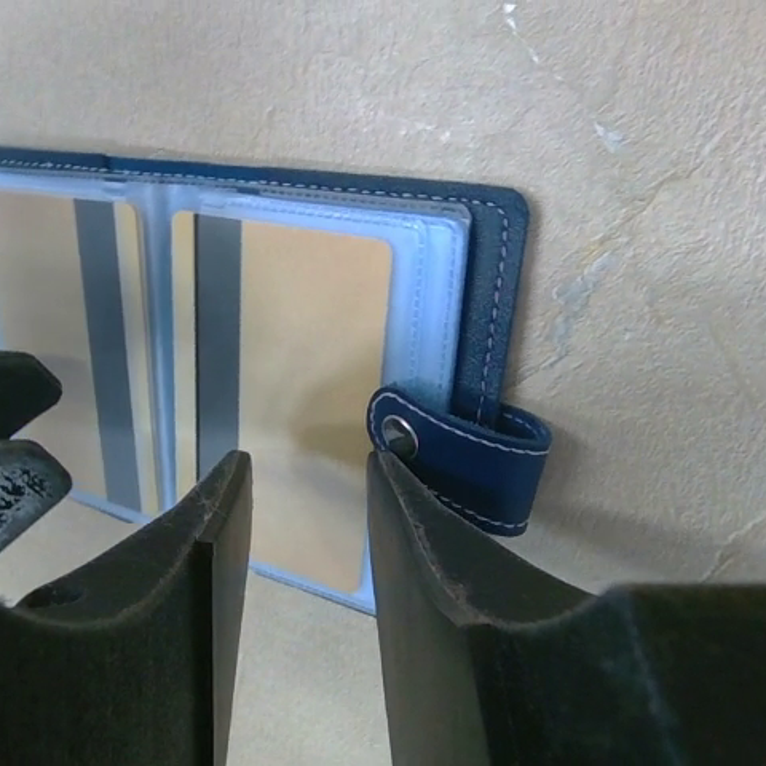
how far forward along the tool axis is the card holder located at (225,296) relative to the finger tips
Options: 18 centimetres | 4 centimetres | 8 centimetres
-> 4 centimetres
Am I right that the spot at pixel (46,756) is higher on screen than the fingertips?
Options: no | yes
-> no
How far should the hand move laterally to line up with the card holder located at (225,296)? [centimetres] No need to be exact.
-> Left: 2 centimetres.
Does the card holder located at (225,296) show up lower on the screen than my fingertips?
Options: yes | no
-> no
